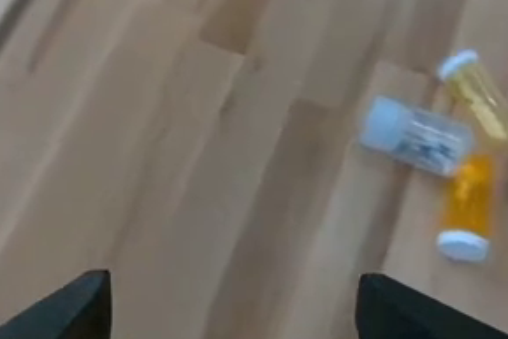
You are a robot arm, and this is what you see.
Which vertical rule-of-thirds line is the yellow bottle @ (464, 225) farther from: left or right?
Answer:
left
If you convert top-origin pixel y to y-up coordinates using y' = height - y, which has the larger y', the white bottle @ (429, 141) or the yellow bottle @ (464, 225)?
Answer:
the white bottle
